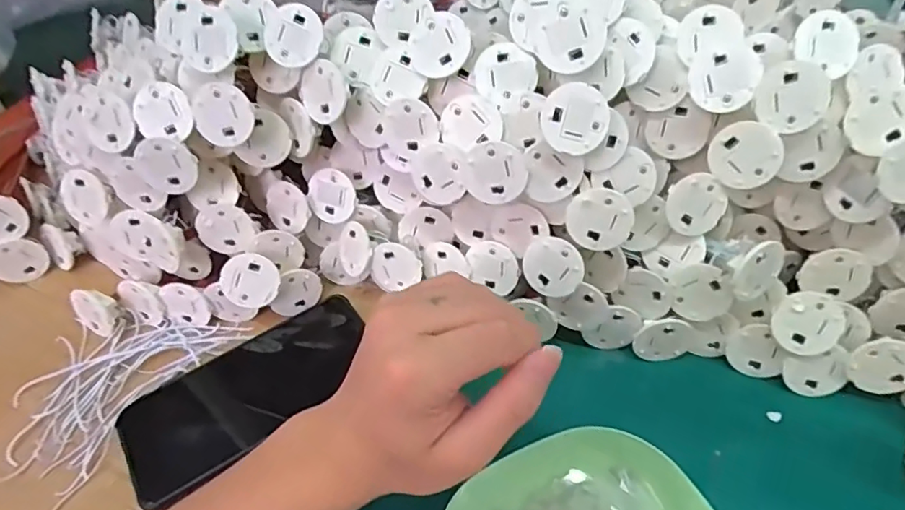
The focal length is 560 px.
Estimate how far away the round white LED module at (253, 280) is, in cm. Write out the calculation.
Endpoints: (218, 281), (280, 281)
Real size ~ 4.3 cm
Size in the image = 280 - 218 = 62 px
Depth = focal length * real size / size in the image = 560 * 4.3 / 62 = 38.8 cm
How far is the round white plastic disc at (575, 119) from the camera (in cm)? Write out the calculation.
Endpoints: (575, 82), (575, 156)
Real size ~ 4.2 cm
Size in the image = 156 - 82 = 74 px
Depth = focal length * real size / size in the image = 560 * 4.2 / 74 = 31.8 cm
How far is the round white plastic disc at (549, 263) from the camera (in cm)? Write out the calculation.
Endpoints: (522, 266), (584, 266)
Real size ~ 4.0 cm
Size in the image = 584 - 522 = 62 px
Depth = focal length * real size / size in the image = 560 * 4.0 / 62 = 36.1 cm
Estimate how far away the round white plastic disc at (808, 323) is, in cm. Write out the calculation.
Endpoints: (770, 323), (846, 323)
Real size ~ 4.6 cm
Size in the image = 846 - 770 = 76 px
Depth = focal length * real size / size in the image = 560 * 4.6 / 76 = 33.9 cm
